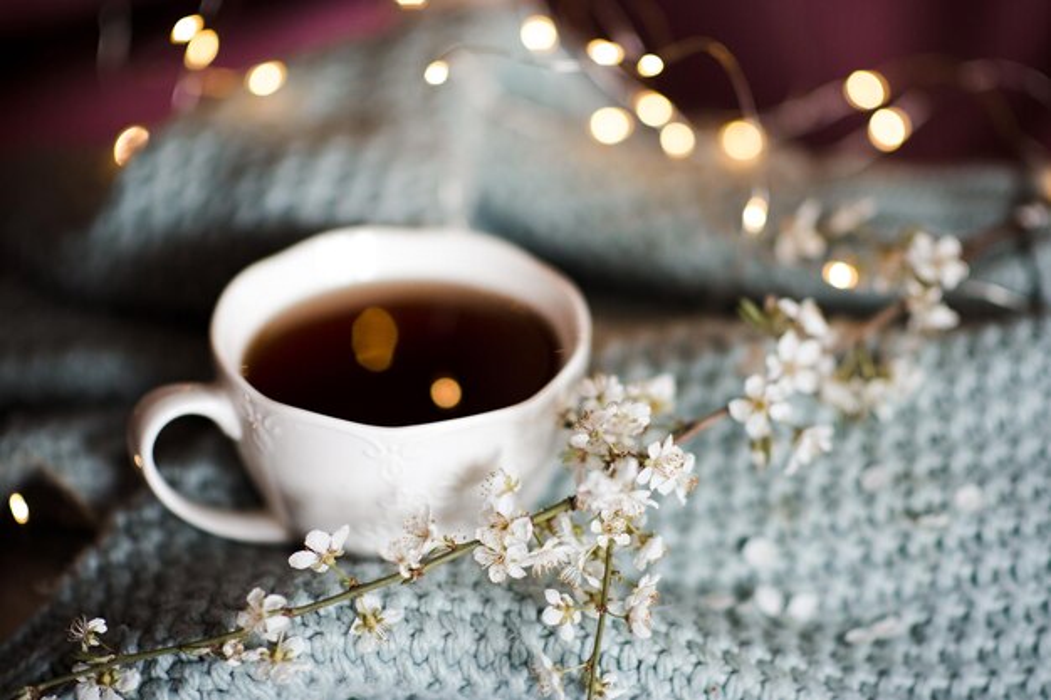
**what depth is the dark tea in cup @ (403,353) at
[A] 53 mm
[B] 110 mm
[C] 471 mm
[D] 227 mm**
[C]

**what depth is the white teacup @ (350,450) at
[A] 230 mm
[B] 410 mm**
[B]

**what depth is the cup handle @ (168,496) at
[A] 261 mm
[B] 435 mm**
[B]

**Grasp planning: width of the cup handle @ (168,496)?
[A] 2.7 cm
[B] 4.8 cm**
[A]

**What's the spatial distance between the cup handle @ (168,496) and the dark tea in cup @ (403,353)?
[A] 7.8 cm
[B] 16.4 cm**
[A]

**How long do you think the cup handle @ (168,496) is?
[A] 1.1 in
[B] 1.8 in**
[B]

